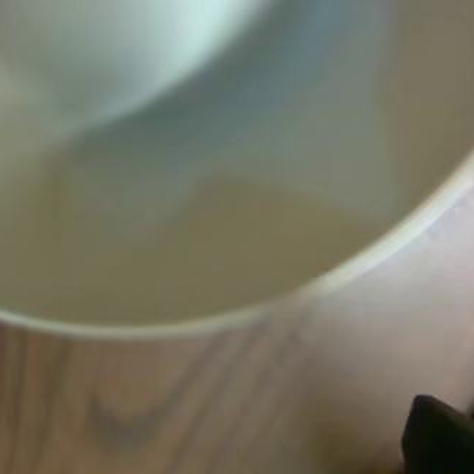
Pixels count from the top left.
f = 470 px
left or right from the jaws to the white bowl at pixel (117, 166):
Left.
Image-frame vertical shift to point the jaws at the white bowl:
Up.
